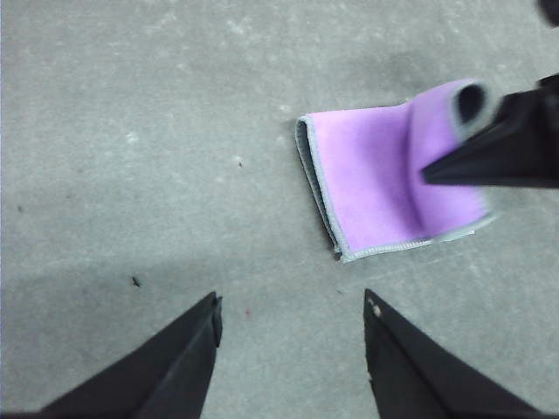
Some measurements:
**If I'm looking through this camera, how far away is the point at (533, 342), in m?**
0.316 m

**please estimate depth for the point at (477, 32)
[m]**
0.453 m

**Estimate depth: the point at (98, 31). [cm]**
32.4 cm

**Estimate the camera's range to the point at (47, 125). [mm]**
283 mm

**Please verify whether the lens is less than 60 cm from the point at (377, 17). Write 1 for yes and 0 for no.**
1

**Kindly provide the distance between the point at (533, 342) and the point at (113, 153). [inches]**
13.9 in

